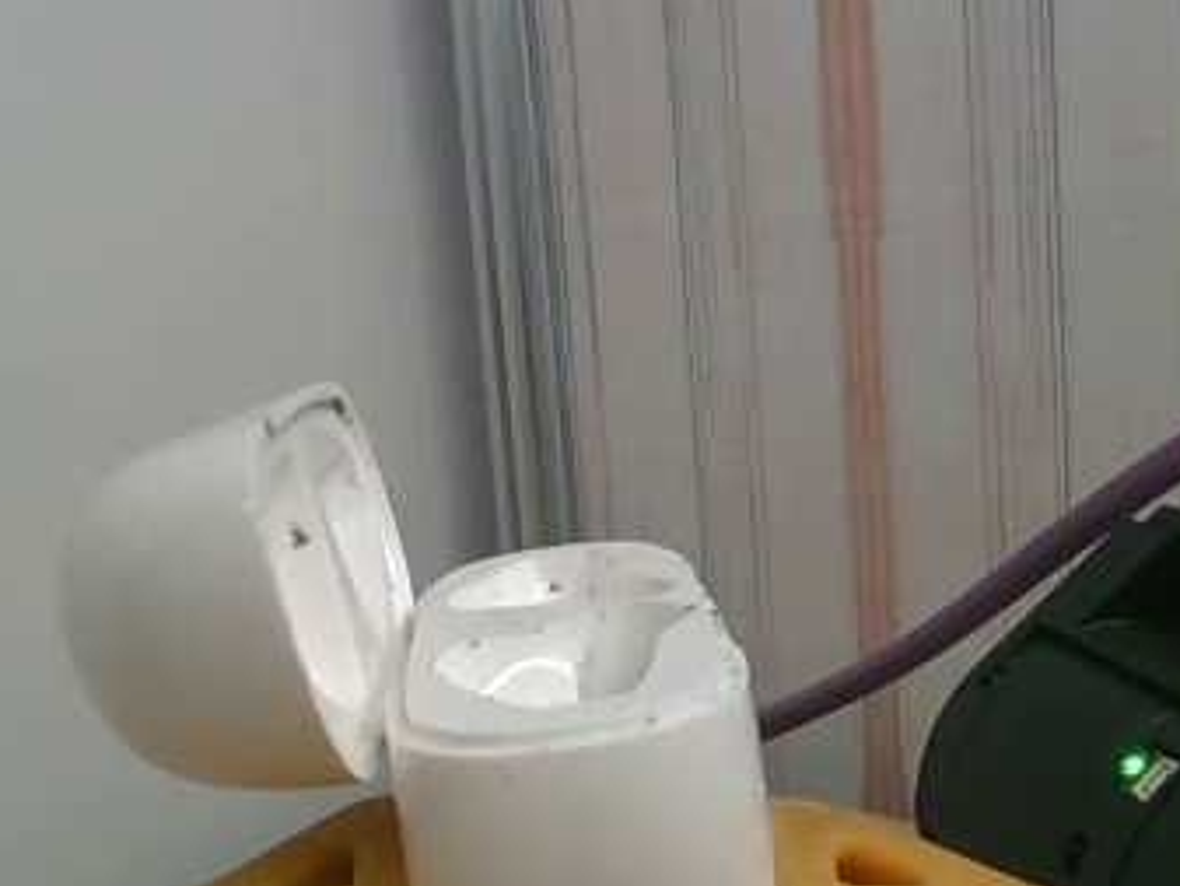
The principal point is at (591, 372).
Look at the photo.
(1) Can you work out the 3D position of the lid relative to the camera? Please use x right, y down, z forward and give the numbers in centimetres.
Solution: [-1.9, 1.1, 7.2]
